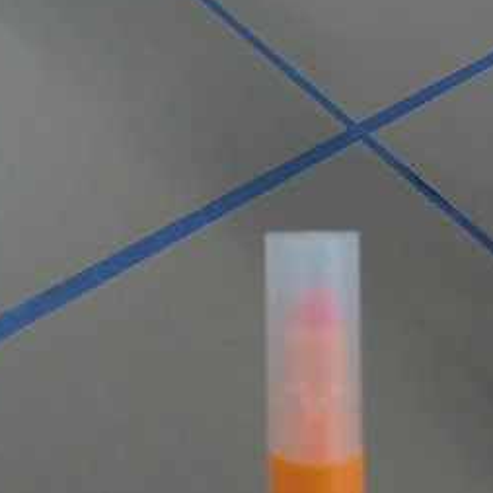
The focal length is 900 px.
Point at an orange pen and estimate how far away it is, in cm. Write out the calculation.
Position in the image: (312, 265)
Opposite edges: (269, 432), (359, 431)
Size in pixels = sqrt((359 - 269)^2 + (432 - 431)^2) = 90 px
Physical size: about 1.4 cm
Depth = focal length * physical size / size in pixels = 900 * 1.4 / 90 = 14.0 cm
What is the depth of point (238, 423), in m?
0.382
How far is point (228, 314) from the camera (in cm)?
42.3
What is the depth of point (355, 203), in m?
0.520
